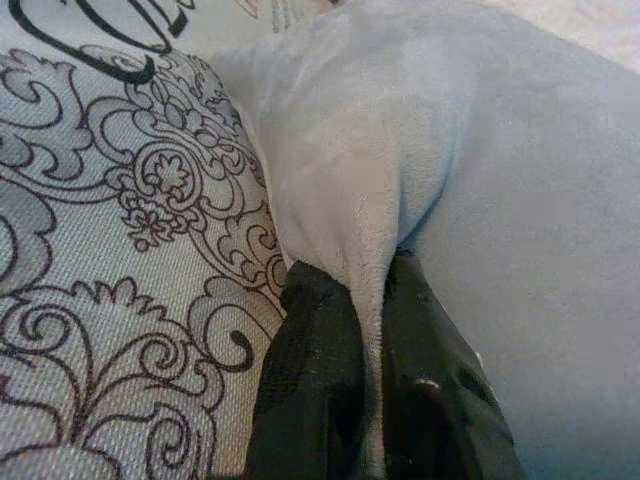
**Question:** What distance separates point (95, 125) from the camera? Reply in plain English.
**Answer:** The distance between the lens and point (95, 125) is 4.8in.

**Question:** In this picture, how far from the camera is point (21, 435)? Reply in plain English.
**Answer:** The depth of point (21, 435) is 2.8in.

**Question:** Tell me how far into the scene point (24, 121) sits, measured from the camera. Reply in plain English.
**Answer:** Relative to the camera, point (24, 121) sits at a depth of 4.4in.

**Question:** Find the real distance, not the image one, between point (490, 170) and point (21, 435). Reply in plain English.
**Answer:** In the real scene, point (490, 170) and point (21, 435) are separated by 4.5in, point to point.

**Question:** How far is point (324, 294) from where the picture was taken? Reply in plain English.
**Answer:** In this image, the depth of point (324, 294) is roughly 3.0in.

